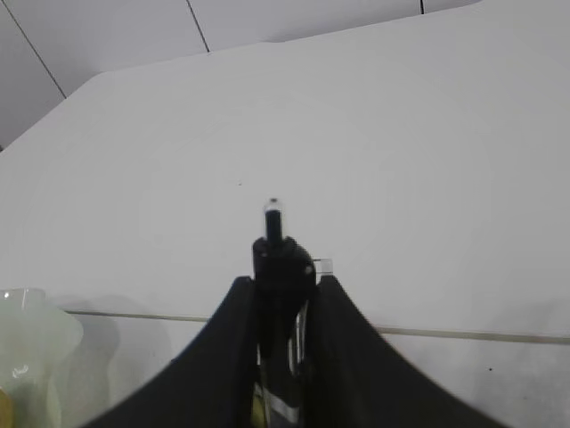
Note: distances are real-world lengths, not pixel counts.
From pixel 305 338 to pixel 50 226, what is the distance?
0.499m

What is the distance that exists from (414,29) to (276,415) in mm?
654

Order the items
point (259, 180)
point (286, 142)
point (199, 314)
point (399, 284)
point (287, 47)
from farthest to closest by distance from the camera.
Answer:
point (287, 47)
point (286, 142)
point (259, 180)
point (199, 314)
point (399, 284)

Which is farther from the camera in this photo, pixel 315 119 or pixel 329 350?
pixel 315 119

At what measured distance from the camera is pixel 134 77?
0.886m

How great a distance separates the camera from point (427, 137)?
443mm

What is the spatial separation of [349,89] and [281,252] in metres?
0.500

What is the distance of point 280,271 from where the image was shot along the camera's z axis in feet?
0.356

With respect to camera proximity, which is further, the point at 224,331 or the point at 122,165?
the point at 122,165

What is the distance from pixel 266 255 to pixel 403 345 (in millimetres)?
205

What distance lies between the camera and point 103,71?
972mm

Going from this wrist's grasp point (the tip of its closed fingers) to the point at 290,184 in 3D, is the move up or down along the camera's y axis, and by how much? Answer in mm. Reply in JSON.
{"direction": "up", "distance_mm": 38}

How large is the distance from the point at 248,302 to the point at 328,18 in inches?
29.65

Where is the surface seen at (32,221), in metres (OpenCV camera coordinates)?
(-0.316, 0.031, 0.548)

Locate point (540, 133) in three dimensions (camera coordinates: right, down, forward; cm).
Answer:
(22.9, -5.7, 39.8)

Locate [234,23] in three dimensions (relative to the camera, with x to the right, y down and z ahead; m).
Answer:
(-0.096, -0.321, 0.816)

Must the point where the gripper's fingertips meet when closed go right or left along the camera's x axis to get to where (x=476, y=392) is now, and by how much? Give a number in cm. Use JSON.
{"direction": "right", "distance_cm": 10.6}

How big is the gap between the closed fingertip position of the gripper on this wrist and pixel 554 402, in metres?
0.196

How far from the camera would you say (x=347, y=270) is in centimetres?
33.9

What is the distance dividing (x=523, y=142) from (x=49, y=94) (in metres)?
1.039

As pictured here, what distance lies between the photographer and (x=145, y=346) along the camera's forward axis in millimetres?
341

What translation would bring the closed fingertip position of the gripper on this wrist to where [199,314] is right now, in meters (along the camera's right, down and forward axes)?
(-0.068, 0.068, 0.228)

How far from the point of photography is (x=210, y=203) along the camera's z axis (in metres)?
0.464

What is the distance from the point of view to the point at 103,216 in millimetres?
509

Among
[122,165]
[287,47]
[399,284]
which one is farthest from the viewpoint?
[287,47]

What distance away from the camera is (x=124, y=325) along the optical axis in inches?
14.39

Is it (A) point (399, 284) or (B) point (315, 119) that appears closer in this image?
(A) point (399, 284)
